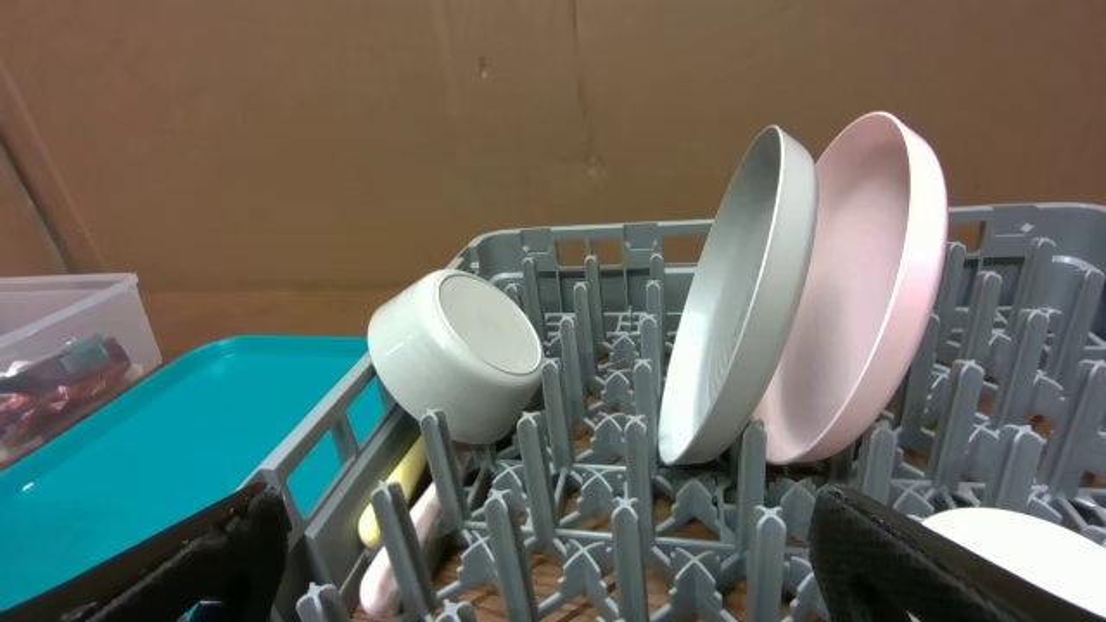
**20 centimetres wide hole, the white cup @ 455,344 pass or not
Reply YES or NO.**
YES

